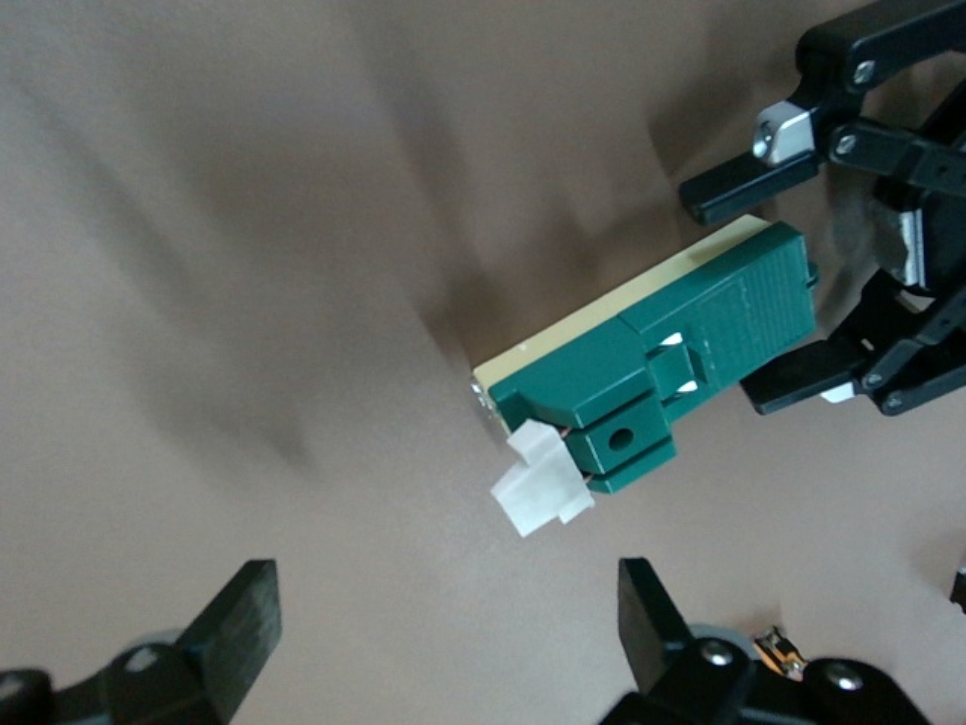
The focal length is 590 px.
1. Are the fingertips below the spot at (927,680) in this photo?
No.
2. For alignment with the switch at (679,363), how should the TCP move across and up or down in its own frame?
Right: 77 mm, then up: 56 mm.
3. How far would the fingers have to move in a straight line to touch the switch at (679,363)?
104 mm.
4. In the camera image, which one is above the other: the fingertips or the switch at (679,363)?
The switch at (679,363).
